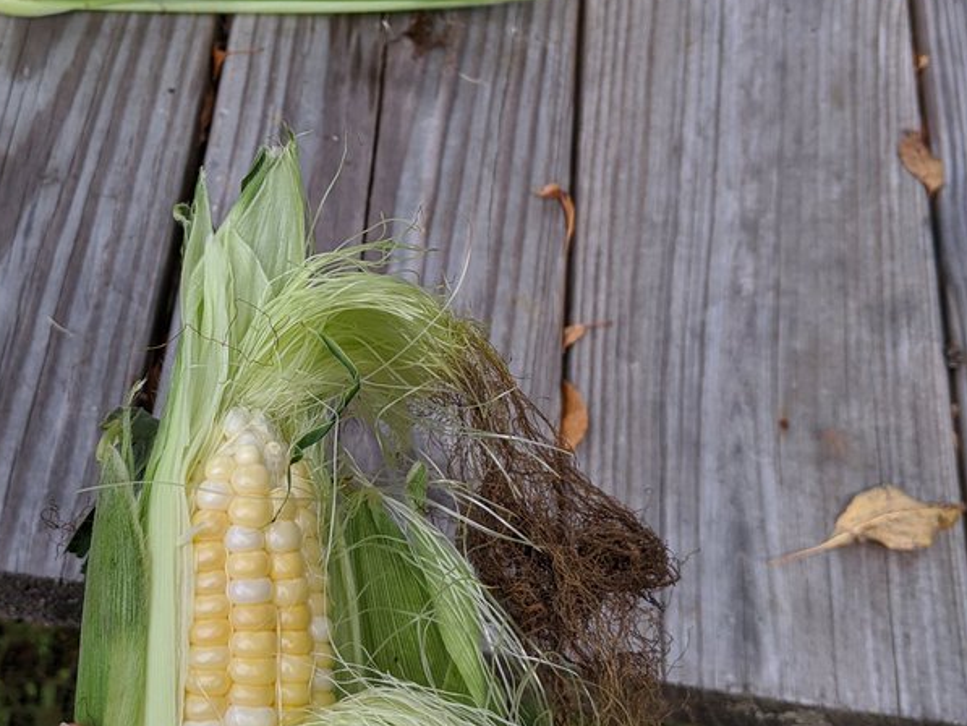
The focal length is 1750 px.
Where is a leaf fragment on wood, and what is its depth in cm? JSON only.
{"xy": [885, 522], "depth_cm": 45.9}
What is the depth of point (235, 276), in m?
0.40
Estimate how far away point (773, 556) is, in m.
0.46
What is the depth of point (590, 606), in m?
0.39
